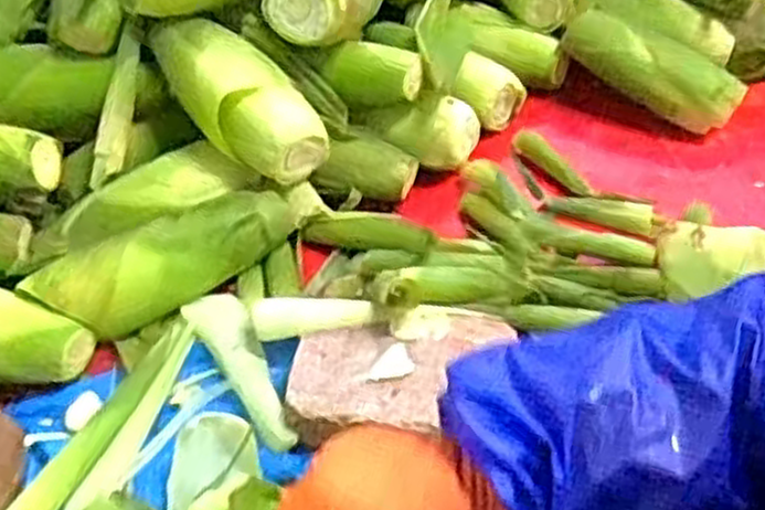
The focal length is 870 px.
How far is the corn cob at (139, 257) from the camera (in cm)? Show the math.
Edges: (45, 307), (293, 213)
Actual span ≈ 21.6 cm
Span in the image = √((293 - 45)² + (307 - 213)²) = 265 px
Depth = focal length · actual span / span in the image = 870 · 21.6 / 265 = 70.9 cm
